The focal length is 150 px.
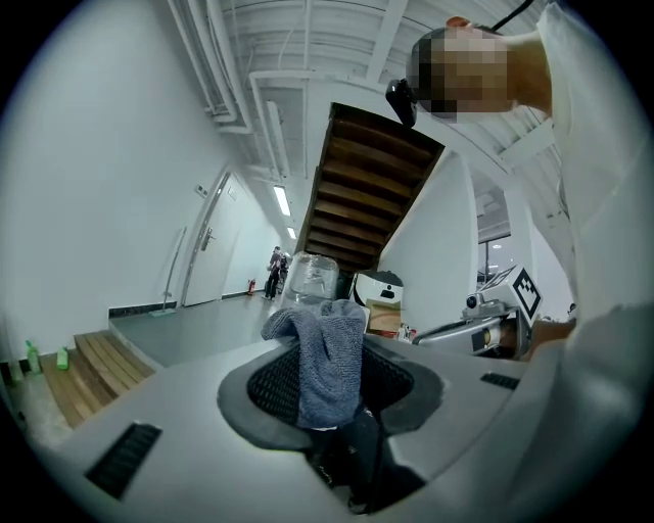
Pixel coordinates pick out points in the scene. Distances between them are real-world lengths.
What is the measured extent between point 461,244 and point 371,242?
1429mm

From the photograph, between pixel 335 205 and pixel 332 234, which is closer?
pixel 335 205

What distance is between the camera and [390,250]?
2.38 meters

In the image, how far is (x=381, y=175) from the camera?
168.9cm

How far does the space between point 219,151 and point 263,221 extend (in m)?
2.18

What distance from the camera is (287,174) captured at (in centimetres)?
228.2

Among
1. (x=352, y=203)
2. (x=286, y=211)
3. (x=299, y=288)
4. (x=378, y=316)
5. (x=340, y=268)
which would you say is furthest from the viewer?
(x=286, y=211)

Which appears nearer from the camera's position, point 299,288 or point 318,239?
point 299,288

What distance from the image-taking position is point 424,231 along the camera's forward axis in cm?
161.0

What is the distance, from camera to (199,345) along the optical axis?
110.8cm

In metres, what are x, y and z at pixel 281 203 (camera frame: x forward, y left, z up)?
(3.189, 0.976, 1.235)

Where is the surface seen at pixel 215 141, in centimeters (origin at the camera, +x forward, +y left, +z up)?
(138.2, 138.6, 148.5)

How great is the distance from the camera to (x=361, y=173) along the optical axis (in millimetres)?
1669

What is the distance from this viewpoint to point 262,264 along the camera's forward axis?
4.23 metres

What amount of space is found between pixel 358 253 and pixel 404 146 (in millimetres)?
1777

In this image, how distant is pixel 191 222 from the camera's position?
58.38 inches

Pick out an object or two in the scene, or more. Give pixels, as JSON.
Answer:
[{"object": "cloth", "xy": [327, 357]}]

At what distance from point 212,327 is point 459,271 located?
102.81 inches
